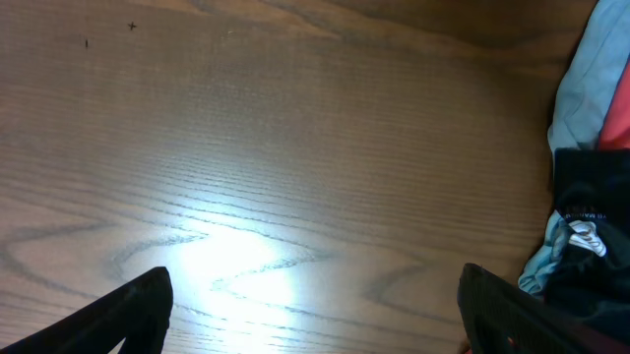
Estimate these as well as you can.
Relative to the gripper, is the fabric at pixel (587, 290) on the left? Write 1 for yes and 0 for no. 0
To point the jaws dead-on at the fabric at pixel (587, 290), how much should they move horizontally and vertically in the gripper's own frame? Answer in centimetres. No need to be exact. 23 centimetres to the right, then 12 centimetres down.
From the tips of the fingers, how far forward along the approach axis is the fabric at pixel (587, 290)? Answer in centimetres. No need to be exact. 13 centimetres.
